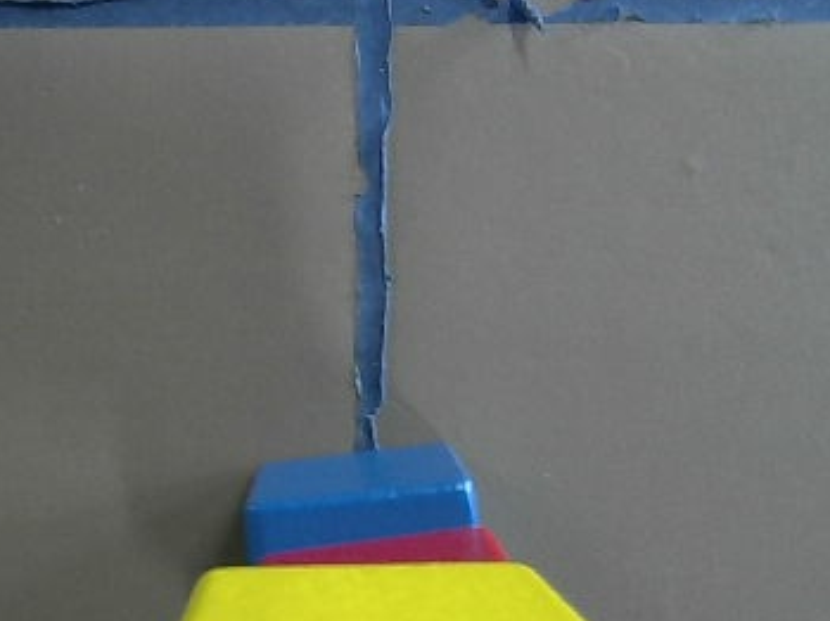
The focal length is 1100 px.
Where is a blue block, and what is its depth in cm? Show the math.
Position in the image: (347, 498)
Edge pixels: (246, 516), (470, 477)
Apparent size = sqrt((470 - 246)^2 + (516 - 477)^2) = 227 px
Actual size ≈ 4.9 cm
Distance = focal length * actual size / apparent size = 1100 * 4.9 / 227 = 23.7 cm
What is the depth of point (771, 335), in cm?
28.4
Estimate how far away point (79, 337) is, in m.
0.286
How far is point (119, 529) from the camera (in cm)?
28.7
